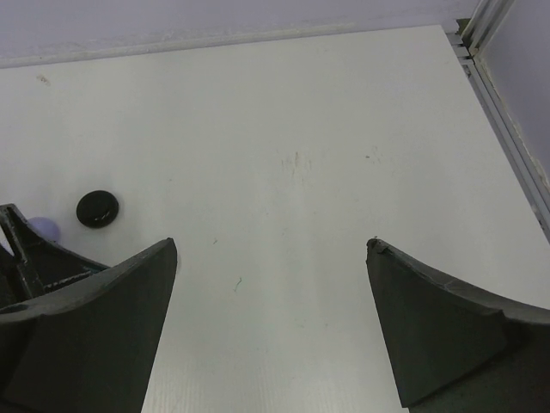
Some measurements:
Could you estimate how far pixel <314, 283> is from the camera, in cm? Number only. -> 37.5
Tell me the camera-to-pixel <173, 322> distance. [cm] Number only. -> 36.0
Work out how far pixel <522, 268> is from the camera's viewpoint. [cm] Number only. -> 37.7
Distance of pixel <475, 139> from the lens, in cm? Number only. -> 45.3
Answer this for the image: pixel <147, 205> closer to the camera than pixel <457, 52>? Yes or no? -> yes
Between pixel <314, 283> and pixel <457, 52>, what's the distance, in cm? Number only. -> 46.1
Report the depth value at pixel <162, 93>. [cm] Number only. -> 50.3
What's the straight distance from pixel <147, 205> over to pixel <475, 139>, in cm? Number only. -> 44.5
